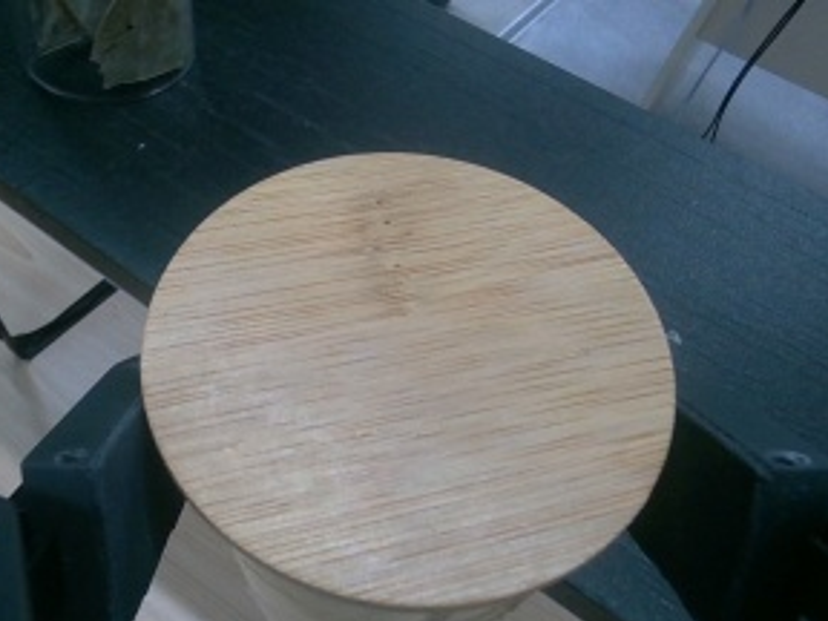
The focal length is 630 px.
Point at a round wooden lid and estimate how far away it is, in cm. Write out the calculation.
Position in the image: (406, 366)
Edge pixels: (145, 380), (671, 380)
Size in pixels = 671 − 145 = 526 px
Real size ≈ 6.5 cm
Distance = focal length × real size / size in pixels = 630 × 6.5 / 526 = 7.8 cm
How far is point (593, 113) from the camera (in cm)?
24.1
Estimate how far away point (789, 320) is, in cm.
19.8
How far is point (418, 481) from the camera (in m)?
0.07
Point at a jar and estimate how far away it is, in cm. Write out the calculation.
Position in the image: (107, 50)
Edge pixels: (21, 50), (191, 50)
Size in pixels = 191 − 21 = 170 px
Real size ≈ 5.6 cm
Distance = focal length × real size / size in pixels = 630 × 5.6 / 170 = 20.8 cm
